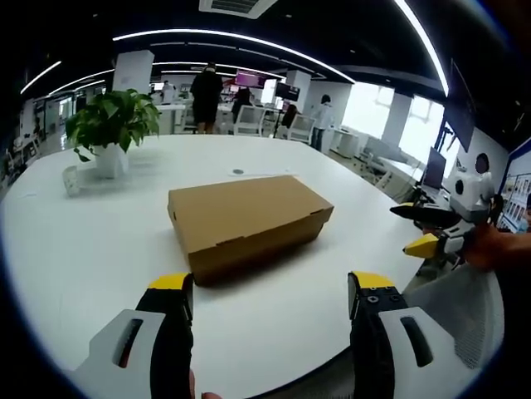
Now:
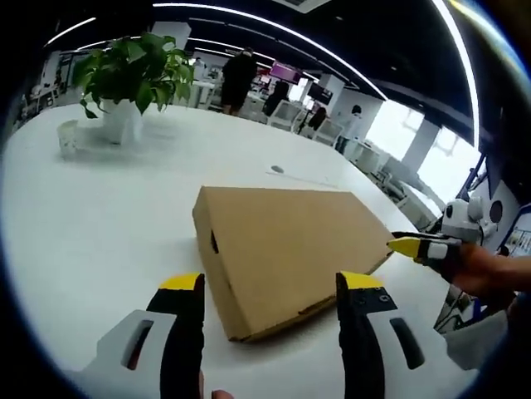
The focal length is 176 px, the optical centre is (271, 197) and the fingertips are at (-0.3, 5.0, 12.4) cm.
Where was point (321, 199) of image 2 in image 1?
[263, 184]
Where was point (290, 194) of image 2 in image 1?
[237, 184]
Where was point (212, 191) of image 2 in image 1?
[177, 193]
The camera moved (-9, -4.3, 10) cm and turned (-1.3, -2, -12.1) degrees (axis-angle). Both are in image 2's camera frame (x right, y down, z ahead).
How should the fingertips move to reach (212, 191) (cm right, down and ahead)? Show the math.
Match in image 1: (177, 193)
Lens distortion: too large to triangulate
Depth ≈ 17.5 cm
Right of the camera ≈ -6.1 cm
Down from the camera ≈ -0.7 cm
From the fingertips = (right, down, depth) − fingertips = (-6.1, -0.7, 17.5) − (-0.3, 5.0, 12.4) = (-5.8, -5.7, 5.1) cm
If I closed now, would that point be between the fingertips? no
